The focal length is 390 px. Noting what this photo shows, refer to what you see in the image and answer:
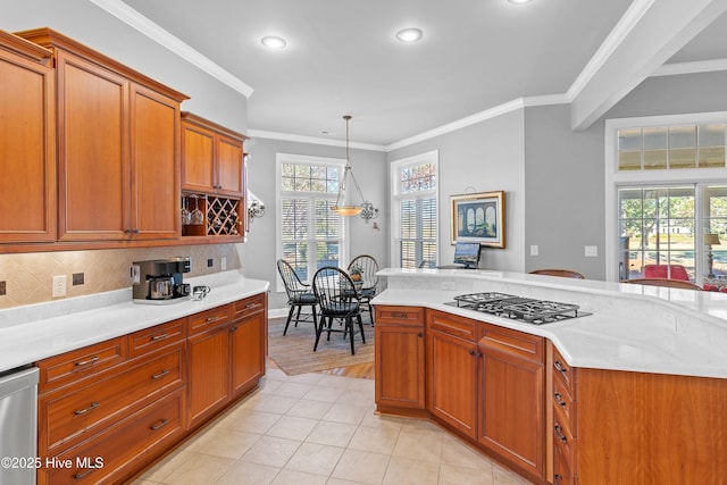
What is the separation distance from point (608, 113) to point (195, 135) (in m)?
4.19

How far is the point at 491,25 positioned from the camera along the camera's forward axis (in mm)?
3025

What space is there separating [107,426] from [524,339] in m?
2.22

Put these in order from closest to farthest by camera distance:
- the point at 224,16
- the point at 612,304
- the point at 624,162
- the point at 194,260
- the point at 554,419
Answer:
the point at 554,419 < the point at 612,304 < the point at 224,16 < the point at 194,260 < the point at 624,162

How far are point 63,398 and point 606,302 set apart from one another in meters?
2.91

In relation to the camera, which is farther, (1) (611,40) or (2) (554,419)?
(1) (611,40)

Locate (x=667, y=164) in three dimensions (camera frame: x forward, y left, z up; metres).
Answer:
(4.12, -3.19, 0.82)

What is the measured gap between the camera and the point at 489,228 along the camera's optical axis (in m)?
5.06

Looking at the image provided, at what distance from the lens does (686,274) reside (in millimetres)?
4074

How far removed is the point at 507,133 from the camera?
192 inches

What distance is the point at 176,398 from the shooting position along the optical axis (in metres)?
2.48

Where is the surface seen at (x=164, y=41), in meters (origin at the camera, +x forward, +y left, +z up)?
(3.12, 1.58, 1.60)

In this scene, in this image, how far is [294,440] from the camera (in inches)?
105

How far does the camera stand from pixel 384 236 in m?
7.20

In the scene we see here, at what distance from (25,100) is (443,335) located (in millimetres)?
2665

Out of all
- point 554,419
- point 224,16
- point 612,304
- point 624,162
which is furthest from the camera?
point 624,162

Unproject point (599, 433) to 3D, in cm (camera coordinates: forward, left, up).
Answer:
(161, -97, -78)

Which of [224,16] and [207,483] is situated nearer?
[207,483]

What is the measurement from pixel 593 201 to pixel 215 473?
4.40 meters

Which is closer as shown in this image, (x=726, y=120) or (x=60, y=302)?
(x=60, y=302)

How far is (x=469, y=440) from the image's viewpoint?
2.57 meters

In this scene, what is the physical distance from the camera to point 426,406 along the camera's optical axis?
2.87 metres

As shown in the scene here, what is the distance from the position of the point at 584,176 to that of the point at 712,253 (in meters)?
1.43
